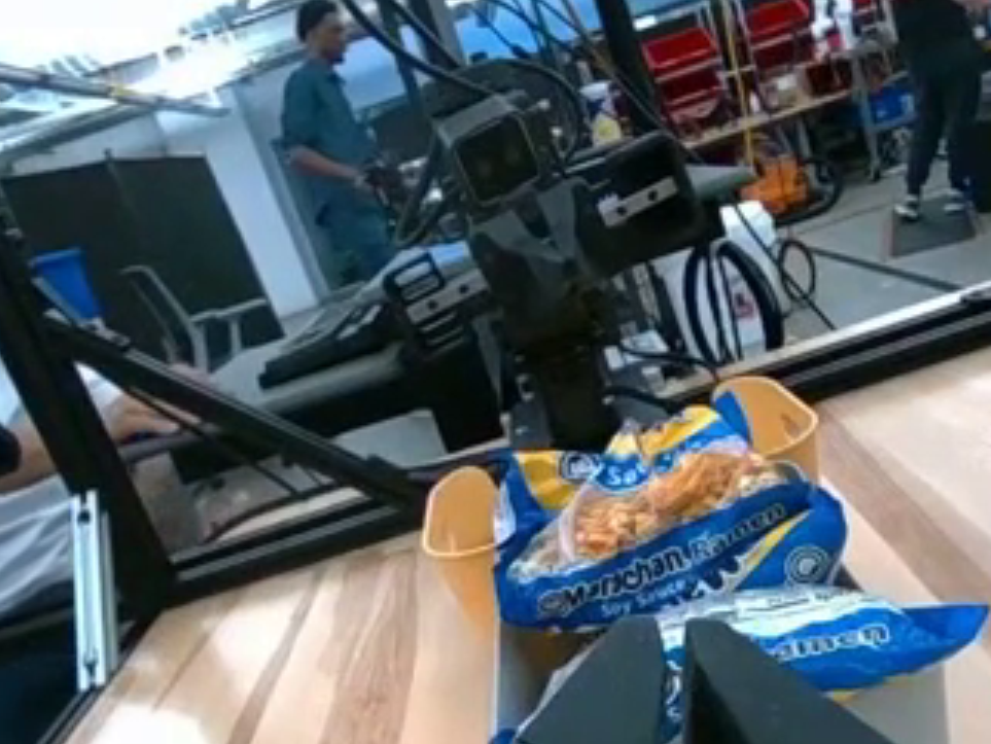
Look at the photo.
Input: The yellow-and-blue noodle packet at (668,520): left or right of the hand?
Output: Right
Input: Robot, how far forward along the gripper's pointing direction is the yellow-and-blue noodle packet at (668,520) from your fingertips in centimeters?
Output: 17.1 cm
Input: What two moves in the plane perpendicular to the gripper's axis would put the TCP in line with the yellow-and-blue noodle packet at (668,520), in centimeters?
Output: 1.8 cm right, 5.3 cm down
